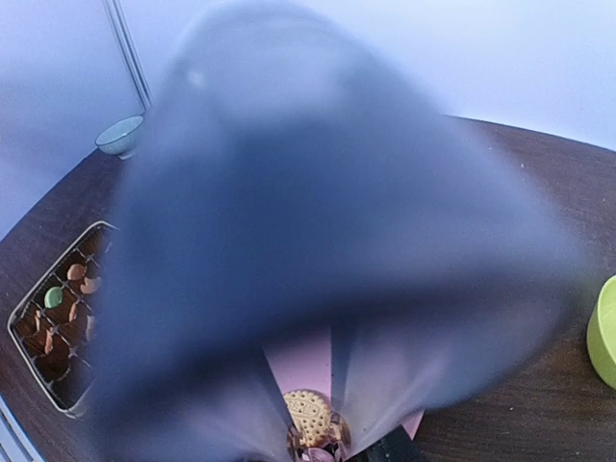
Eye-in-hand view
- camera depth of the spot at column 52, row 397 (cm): 18.9
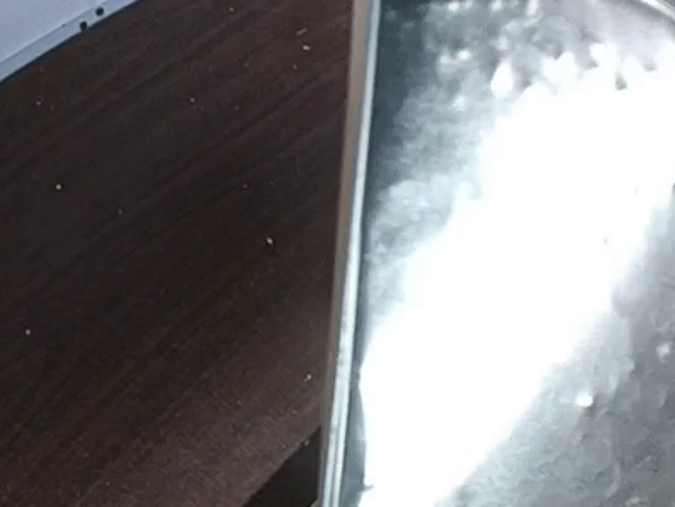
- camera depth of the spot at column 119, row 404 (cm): 37.0
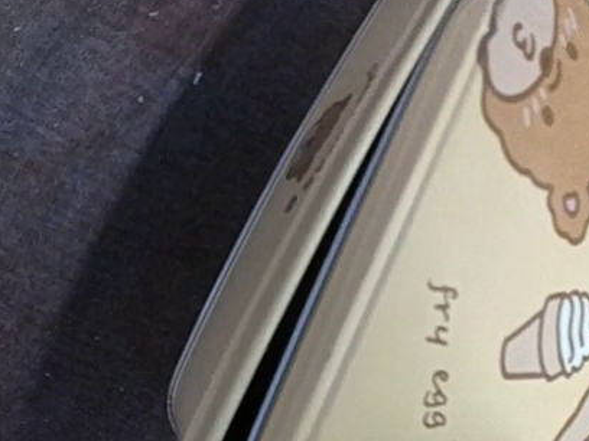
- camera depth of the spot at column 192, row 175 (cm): 13.4
